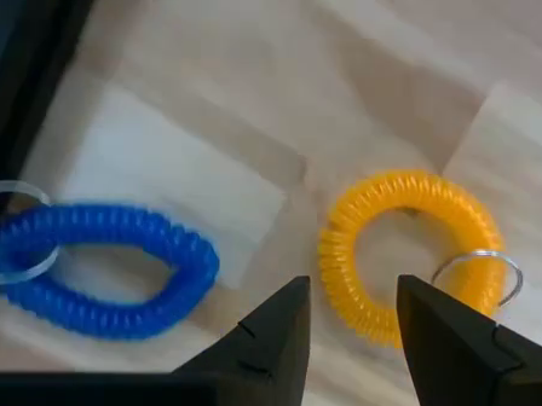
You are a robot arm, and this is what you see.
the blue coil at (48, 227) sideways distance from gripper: left: 8.0 cm
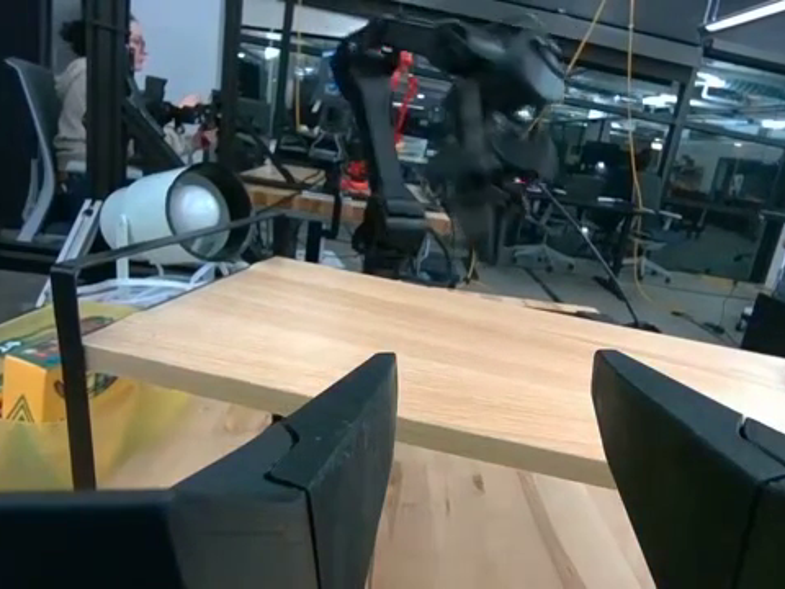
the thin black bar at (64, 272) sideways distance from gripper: left: 17.6 cm
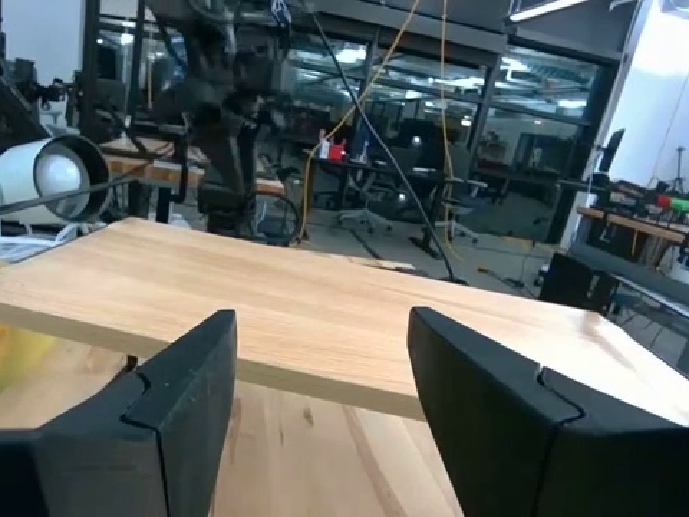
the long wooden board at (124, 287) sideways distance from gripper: left: 10.6 cm
